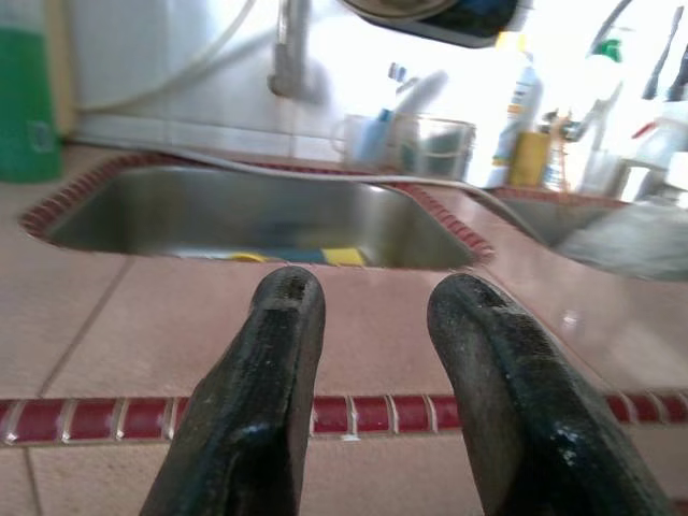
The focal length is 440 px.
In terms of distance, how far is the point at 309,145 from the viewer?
2.279ft

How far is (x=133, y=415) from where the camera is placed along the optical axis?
0.178 metres

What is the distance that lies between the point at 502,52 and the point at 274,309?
0.668 m

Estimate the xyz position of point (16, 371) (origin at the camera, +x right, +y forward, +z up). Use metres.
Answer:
(-0.146, 0.191, -0.051)

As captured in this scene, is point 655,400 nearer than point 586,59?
Yes

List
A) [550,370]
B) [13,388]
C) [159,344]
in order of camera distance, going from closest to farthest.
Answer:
1. [550,370]
2. [13,388]
3. [159,344]

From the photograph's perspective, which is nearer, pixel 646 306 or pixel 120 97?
pixel 646 306

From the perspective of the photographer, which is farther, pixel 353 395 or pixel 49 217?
pixel 49 217

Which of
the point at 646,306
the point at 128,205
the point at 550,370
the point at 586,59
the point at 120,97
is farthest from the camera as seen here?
the point at 586,59

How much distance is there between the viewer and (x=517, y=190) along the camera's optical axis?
0.721 meters

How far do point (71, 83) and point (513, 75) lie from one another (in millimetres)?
599

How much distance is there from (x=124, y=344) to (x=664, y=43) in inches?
36.42

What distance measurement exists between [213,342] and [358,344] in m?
0.079

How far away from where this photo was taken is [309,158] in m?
0.703

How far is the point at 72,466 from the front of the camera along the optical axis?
0.170m

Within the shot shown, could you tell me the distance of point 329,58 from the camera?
646mm

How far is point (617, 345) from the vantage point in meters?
0.289

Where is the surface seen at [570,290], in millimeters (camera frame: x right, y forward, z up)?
(186, 360, -29)

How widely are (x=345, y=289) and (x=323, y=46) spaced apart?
0.471 metres

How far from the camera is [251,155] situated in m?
0.664

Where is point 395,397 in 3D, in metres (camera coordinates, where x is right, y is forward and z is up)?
(0.023, 0.209, -0.068)

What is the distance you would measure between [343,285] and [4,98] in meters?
0.341

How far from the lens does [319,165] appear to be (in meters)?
0.674
